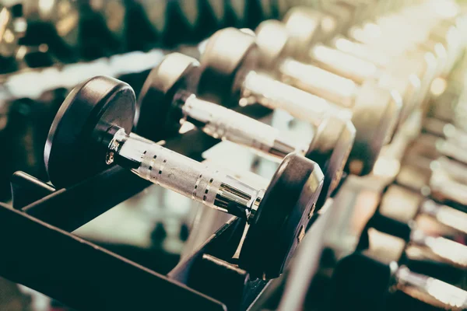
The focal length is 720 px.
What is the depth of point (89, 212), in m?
0.64
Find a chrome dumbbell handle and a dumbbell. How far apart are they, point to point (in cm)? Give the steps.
Chrome dumbbell handle: pixel (183, 176), depth ≈ 64.2 cm
Dumbbell: pixel (112, 141), depth ≈ 64.9 cm
Offset across the image ≈ 7.1 cm
Depth offset = 64.9 - 64.2 = 0.7 cm
Total distance = sqrt(offset across the image^2 + depth offset^2) = sqrt(7.1^2 + 0.7^2) = 7.1 cm
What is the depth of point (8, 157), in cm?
79.7
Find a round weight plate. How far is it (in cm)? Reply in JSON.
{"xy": [281, 217], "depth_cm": 57.8}
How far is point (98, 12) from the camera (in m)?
0.85
